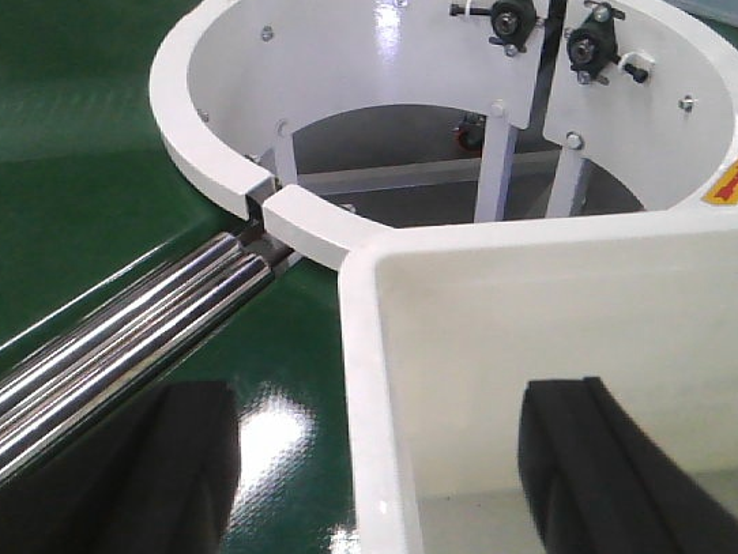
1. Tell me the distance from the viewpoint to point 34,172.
about 26.2 in
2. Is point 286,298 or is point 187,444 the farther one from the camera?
point 286,298
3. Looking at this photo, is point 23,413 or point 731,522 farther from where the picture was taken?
point 23,413
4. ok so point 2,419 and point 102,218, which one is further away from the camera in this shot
point 102,218
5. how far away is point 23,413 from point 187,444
about 17.8 in
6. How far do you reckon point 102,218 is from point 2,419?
about 8.1 in
